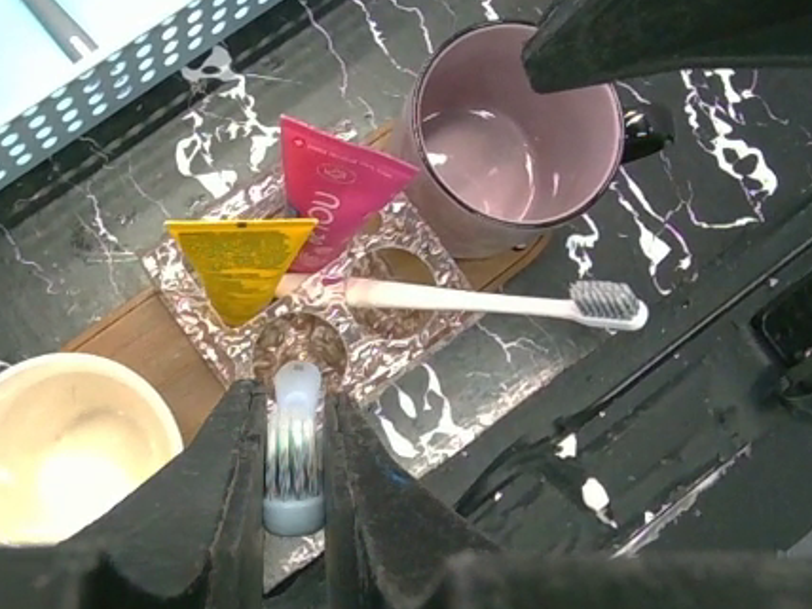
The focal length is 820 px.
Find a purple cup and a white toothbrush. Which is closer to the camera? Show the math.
Purple cup: pixel (515, 150), depth ≈ 41.4 cm
White toothbrush: pixel (604, 306), depth ≈ 25.9 cm
Compare the depths: 25.9 < 41.4
Closer to the camera: white toothbrush
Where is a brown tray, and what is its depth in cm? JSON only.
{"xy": [135, 338], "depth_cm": 38.9}
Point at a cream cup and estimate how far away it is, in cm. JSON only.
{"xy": [63, 435], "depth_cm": 30.0}
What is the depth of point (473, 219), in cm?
32.7
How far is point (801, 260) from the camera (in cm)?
46.0
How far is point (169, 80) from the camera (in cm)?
43.7
